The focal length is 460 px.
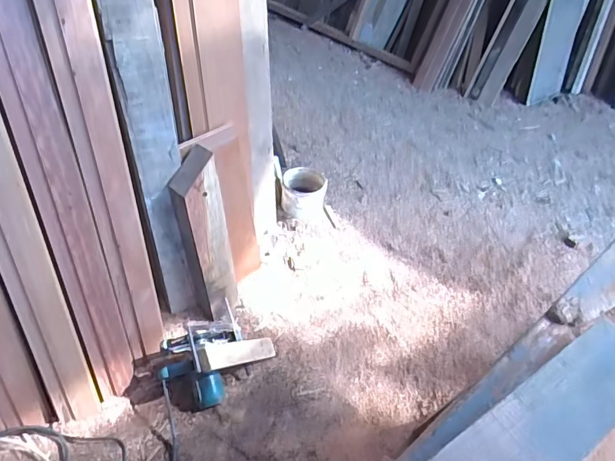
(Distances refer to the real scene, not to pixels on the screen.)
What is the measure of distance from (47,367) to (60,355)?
0.161 ft

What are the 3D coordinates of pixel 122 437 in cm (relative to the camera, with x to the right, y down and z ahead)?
(-50.7, 56.8, 122.5)

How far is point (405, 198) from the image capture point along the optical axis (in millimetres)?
2201

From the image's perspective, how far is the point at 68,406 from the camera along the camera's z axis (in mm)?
1213

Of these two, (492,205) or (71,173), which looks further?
(492,205)

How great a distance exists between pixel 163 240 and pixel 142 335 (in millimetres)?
294

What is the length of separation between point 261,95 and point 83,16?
0.65 m

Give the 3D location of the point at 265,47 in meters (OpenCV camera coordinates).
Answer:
(-0.134, -0.574, 1.447)

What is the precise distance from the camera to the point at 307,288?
5.661 ft

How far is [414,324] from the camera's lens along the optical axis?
162.2 cm

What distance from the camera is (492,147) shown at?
261.7cm

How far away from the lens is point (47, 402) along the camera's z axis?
1196 millimetres

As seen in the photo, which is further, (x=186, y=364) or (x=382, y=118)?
(x=382, y=118)

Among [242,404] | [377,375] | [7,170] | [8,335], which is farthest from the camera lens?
[377,375]

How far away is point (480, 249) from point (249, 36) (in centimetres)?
126.6

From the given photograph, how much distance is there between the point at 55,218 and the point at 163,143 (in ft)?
1.08

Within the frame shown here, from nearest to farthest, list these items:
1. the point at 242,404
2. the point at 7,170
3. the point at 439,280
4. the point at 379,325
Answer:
the point at 7,170 → the point at 242,404 → the point at 379,325 → the point at 439,280

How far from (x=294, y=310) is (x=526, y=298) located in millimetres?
841

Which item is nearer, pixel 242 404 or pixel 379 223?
pixel 242 404

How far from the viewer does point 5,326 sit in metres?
1.10

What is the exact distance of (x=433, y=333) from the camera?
157.3cm

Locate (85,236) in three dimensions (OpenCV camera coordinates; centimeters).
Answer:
(-52.7, 1.4, 107.1)

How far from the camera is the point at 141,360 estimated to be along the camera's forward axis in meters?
1.38
